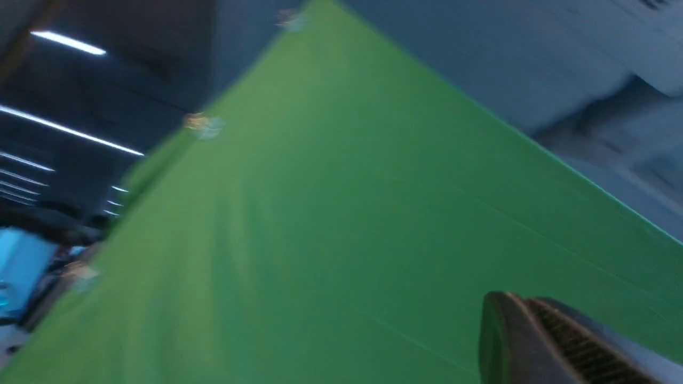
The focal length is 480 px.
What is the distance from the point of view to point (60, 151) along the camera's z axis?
3.306 m

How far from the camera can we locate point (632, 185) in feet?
5.862

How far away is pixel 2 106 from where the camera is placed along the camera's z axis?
299.6 centimetres

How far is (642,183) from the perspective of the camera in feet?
5.890

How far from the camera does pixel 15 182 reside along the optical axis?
3.420m

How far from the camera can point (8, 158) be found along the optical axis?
133.90 inches

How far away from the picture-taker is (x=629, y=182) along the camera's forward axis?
5.842 feet
